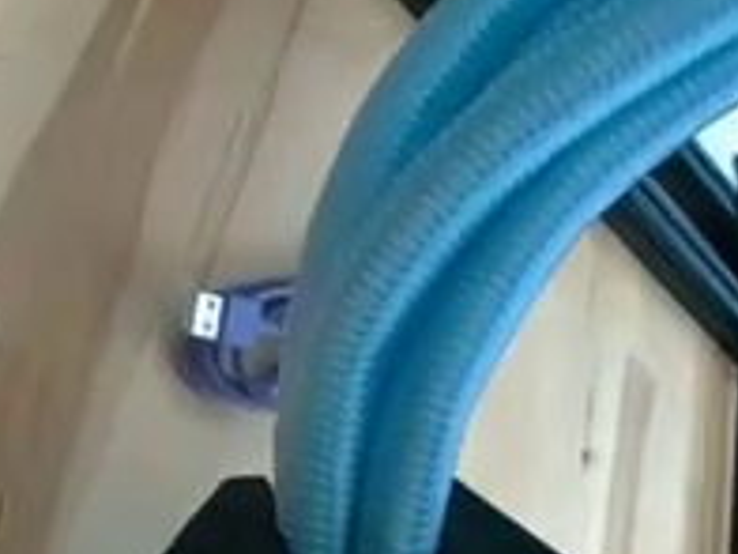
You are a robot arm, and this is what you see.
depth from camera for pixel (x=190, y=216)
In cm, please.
~36.0 cm
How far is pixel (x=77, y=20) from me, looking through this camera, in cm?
~34.7 cm
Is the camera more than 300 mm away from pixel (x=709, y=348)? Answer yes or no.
yes
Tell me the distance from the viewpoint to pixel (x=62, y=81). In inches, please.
~13.3 in
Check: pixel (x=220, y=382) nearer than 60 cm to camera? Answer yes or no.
yes
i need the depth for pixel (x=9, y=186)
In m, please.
~0.314 m
